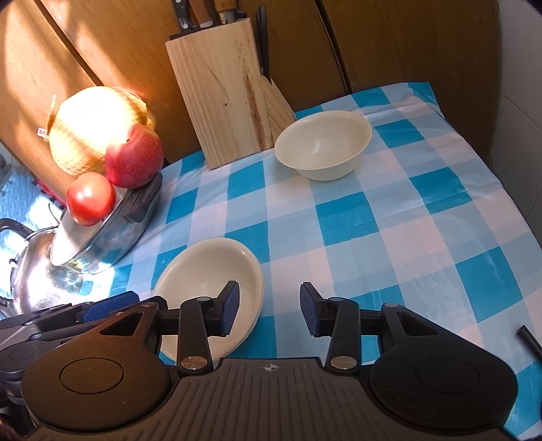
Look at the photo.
camera depth of pixel (90, 169)	11.8in
direct distance pixel (201, 341)–pixel (90, 169)	14.1in
true distance pixel (125, 195) to pixel (274, 349)	10.7in
pixel (125, 195) depth from viewpoint	12.1in
nearer the camera, pixel (274, 349) or pixel (394, 93)	Pixel (274, 349)
lens-to-pixel (355, 101) distance	14.4in
farther of pixel (379, 139) and pixel (201, 341)	Pixel (379, 139)
